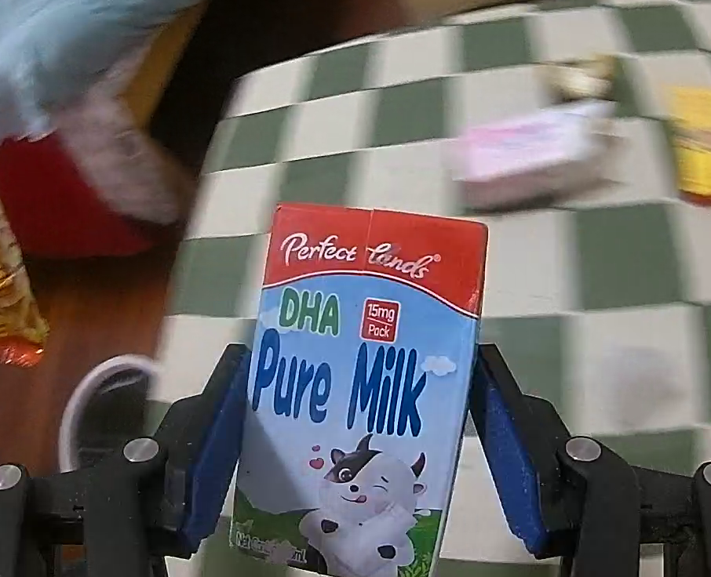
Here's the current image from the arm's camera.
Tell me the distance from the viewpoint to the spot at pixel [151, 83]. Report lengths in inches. 31.9 inches.
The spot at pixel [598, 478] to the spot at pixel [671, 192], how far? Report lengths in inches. 11.5 inches.
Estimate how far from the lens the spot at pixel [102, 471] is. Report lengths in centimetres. 7.0 centimetres.
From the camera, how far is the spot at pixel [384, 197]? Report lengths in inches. 14.6 inches.
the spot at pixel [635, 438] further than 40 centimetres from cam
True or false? False.
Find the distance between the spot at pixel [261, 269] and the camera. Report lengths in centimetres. 38.7 centimetres.
